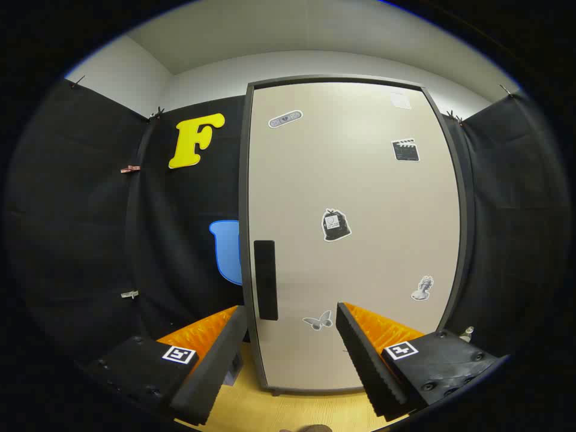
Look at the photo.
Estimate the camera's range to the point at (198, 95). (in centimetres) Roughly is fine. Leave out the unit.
85
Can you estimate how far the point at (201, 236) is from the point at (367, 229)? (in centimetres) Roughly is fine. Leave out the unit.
68
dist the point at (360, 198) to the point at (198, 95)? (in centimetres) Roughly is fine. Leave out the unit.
114
